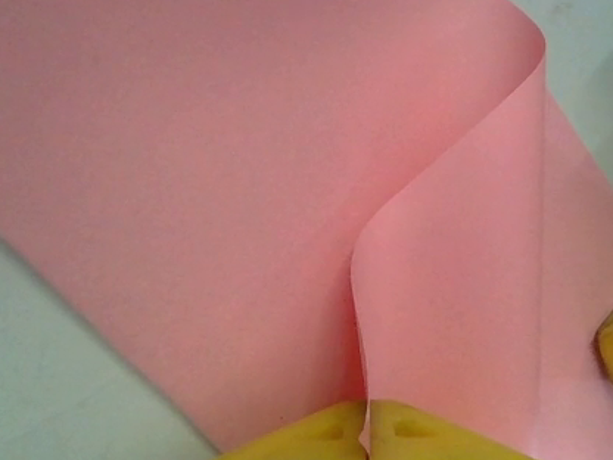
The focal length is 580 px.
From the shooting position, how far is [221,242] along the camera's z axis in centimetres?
9.6

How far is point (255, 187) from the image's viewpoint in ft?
0.324

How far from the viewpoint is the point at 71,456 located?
0.087 metres

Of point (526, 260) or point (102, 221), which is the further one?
point (526, 260)

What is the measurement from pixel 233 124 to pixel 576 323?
0.085 metres

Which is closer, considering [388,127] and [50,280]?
[50,280]

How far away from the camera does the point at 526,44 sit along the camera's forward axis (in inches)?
4.82

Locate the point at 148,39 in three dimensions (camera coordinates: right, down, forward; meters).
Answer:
(-0.025, -0.030, 0.093)

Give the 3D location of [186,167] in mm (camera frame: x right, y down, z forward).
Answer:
(-19, -10, 95)

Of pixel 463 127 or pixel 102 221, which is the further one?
pixel 463 127

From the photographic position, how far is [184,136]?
9.5cm

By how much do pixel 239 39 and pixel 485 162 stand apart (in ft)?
0.176

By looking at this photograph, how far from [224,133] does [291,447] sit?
50mm

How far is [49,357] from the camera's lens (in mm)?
87

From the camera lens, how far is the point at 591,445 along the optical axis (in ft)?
0.403

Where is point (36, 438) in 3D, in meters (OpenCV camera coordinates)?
(-0.038, 0.029, 0.086)

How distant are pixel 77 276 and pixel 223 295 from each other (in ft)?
0.072

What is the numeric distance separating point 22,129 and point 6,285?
2.2 centimetres

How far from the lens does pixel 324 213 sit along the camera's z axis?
0.339 ft

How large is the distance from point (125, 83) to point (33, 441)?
0.177 feet

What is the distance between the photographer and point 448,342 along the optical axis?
10.7 centimetres
